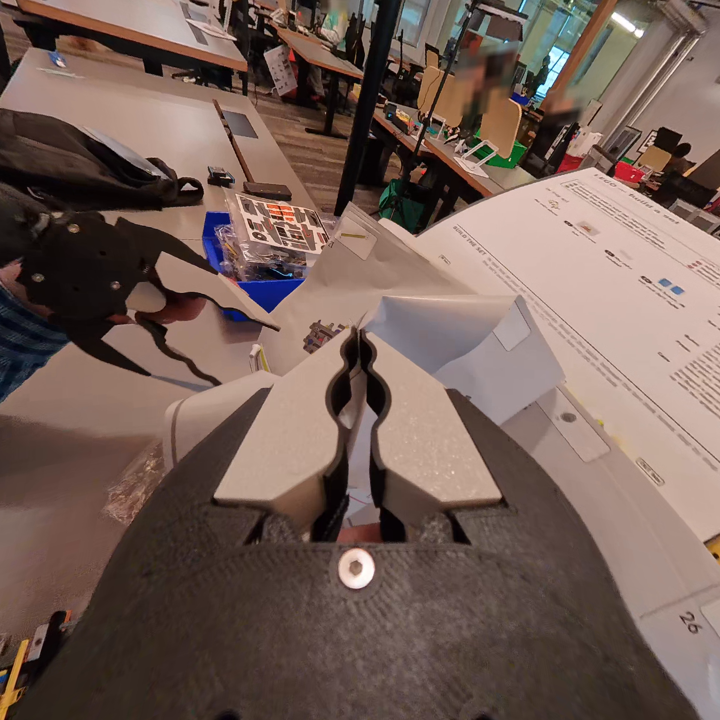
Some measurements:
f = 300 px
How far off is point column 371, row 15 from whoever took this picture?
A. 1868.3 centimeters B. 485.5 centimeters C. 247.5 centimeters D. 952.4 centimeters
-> B
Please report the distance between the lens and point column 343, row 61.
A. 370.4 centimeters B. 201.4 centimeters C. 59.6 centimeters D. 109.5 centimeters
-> A
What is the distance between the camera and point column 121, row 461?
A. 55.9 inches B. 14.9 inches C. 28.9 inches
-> B
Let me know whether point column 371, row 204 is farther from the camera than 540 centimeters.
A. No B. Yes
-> A
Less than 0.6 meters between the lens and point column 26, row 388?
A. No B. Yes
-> B
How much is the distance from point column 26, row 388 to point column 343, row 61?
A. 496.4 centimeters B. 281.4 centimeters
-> A
